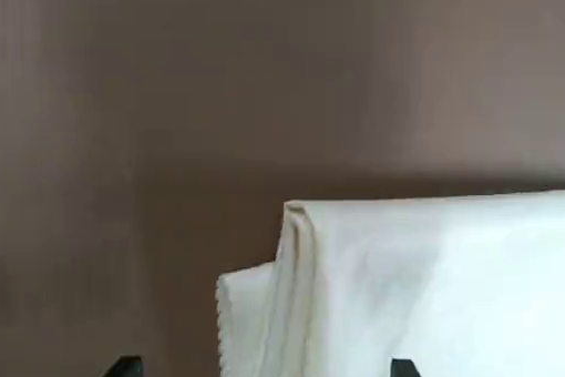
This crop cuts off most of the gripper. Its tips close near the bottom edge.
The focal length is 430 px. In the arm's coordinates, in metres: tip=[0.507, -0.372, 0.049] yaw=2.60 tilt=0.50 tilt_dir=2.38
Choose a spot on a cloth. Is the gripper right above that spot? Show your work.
Cloth: pixel (510, 295)
Spot straight below the gripper: (236, 327)
Gap right in the image ≈ 0.161 m
Gap up in the image ≈ -0.012 m (measured parallel to the ground, though from here the point appears above the landing spot)
Image right, in the arm's axes = (cos(yaw), sin(yaw)) = (cos(2.60), sin(2.60)) = (-0.857, 0.516)
Image up, in the arm's axes = (-sin(yaw), cos(yaw)) = (-0.516, -0.857)
Move = gap right · image right + gap up · image up = 0.161 · (-0.857, 0.516) + (-0.012) · (-0.516, -0.857) = (-0.132, 0.093) m
Goal = tip + move = (0.507, -0.372) + (-0.132, 0.093) = (0.375, -0.279) m
Length of the move = √((-0.132)² + 0.093²) = 0.161 m
Lined up (within 0.02 m)? 0.161 ≥ 0.02, so no
